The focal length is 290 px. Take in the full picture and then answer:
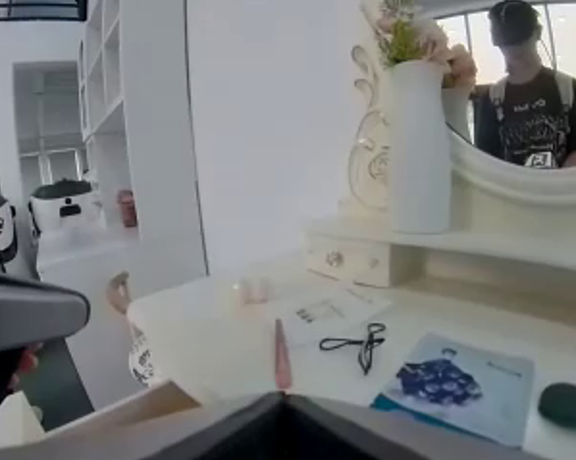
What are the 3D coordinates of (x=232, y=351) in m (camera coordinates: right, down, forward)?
(-0.062, 0.133, 0.301)

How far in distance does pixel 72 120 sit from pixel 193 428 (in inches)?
158.78

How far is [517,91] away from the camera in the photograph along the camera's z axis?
35.3cm

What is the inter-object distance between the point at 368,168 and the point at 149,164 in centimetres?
79.0

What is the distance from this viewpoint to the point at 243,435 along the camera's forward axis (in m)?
0.074

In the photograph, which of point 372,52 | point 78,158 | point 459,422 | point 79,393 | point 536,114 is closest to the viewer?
point 459,422

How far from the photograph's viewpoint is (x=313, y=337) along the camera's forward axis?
0.309 m

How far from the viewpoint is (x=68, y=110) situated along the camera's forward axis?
2.871m

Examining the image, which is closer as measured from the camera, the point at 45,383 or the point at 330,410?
the point at 330,410

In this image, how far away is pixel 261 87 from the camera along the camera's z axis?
73.6 centimetres

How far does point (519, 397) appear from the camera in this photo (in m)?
0.177

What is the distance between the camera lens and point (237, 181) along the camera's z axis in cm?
89.5

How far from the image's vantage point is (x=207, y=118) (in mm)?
964

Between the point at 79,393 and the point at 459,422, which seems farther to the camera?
the point at 79,393

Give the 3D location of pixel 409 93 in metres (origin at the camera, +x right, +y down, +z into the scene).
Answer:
(0.165, -0.191, 0.368)

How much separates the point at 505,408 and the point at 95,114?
180.7 centimetres

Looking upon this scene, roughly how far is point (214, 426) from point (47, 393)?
1868 mm

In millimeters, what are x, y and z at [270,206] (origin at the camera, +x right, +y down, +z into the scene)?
(-48, -64, 797)

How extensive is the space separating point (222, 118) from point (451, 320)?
0.847 metres

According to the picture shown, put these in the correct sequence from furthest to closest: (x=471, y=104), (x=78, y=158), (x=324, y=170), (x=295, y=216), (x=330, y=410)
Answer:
(x=78, y=158)
(x=295, y=216)
(x=324, y=170)
(x=471, y=104)
(x=330, y=410)

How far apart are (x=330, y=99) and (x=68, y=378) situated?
1881mm

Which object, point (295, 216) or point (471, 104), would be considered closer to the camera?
point (471, 104)

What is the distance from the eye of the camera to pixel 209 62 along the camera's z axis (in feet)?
2.949
